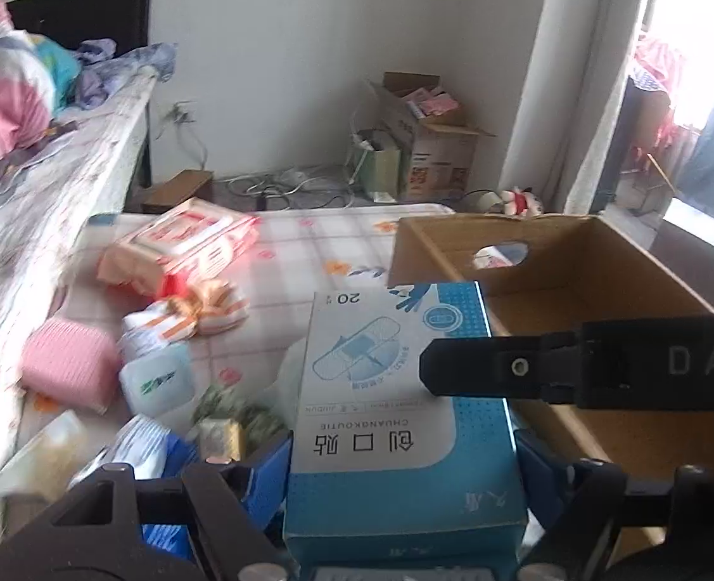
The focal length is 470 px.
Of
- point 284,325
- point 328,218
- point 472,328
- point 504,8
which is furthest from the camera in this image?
point 504,8

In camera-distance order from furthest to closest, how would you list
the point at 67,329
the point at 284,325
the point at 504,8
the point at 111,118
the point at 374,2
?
the point at 374,2
the point at 504,8
the point at 111,118
the point at 284,325
the point at 67,329

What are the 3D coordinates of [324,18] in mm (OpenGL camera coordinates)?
(-160, 1144, -1752)

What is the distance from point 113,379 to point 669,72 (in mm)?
2940

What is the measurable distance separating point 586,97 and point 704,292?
892 mm

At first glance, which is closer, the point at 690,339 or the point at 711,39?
the point at 690,339

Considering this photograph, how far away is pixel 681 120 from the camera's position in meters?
2.15

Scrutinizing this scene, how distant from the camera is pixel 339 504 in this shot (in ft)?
0.37

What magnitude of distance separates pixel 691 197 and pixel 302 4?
2.20m

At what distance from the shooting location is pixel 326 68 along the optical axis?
1.89 meters

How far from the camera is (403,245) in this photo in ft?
1.54

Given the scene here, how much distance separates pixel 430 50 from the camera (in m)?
1.97

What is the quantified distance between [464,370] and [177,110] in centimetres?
199.9

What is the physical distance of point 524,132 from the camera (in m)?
1.67

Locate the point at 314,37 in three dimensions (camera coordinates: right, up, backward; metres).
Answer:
(-0.200, 1.068, -1.791)

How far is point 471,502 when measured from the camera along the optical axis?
107mm

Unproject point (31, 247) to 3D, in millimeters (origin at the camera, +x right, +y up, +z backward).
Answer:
(-398, 59, -475)

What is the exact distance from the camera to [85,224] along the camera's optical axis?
0.62 metres

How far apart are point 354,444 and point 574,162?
73.60 inches

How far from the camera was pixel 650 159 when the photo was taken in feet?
7.53

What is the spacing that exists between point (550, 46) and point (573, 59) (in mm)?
126

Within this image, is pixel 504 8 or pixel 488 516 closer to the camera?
pixel 488 516

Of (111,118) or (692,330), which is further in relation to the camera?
(111,118)
